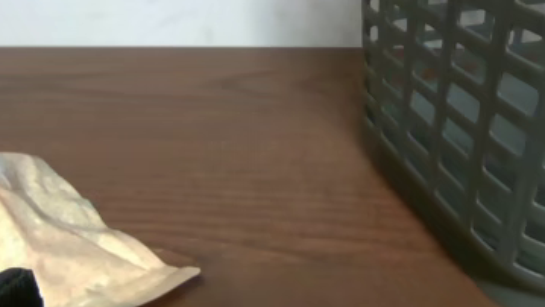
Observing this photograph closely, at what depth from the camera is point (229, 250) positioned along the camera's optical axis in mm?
335

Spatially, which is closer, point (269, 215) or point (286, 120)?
point (269, 215)

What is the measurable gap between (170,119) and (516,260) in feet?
1.038

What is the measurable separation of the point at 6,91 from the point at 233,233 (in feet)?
1.064

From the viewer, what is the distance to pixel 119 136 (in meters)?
0.448

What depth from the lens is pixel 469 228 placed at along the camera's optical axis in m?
0.300

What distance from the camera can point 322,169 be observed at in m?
0.411

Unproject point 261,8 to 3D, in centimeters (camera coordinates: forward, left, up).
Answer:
(59.3, 1.3, 17.7)

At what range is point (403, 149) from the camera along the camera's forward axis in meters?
0.357

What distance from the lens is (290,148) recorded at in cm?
43.6

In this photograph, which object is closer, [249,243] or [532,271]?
[532,271]

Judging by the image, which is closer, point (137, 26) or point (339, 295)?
point (339, 295)

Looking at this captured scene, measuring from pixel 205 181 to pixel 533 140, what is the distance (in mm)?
244

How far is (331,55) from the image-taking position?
0.601 m

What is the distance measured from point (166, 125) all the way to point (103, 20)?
0.219 m

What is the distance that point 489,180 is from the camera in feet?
0.887

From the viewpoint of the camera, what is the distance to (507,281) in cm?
29.6

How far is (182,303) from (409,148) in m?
0.182

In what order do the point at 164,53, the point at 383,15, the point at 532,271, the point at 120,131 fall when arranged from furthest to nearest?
the point at 164,53
the point at 120,131
the point at 383,15
the point at 532,271

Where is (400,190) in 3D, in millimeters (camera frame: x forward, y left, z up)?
(386, -99, -29)

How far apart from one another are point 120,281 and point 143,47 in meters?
0.386

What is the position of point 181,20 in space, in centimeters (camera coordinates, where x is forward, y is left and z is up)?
(59.9, 11.2, 16.4)

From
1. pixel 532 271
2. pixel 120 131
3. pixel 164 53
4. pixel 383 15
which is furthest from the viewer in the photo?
pixel 164 53
